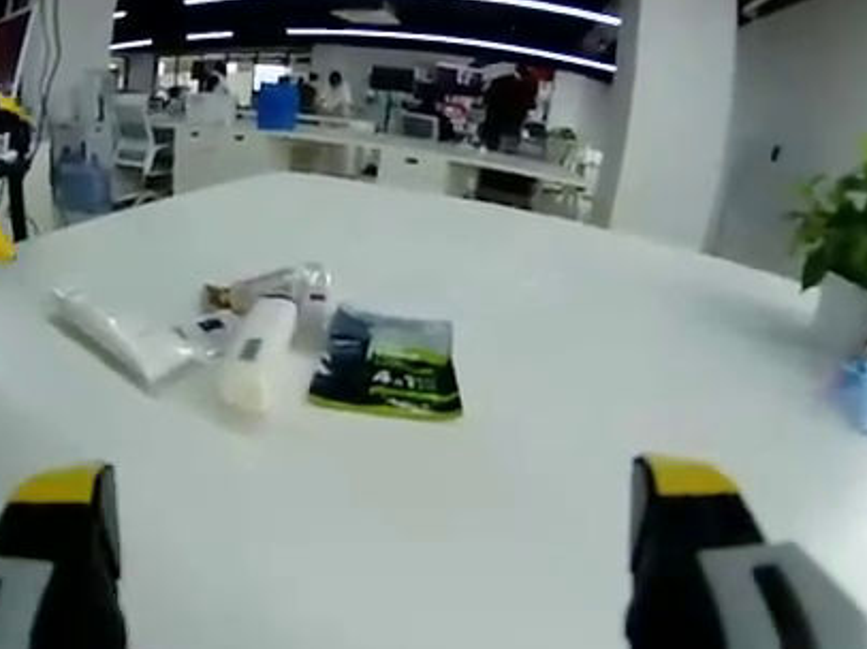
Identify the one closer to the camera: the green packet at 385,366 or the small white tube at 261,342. Closer: the small white tube
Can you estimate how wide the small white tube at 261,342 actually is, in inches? Probably around 1.5 in.
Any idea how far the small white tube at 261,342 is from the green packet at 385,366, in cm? Around 11.0 cm, point to point.
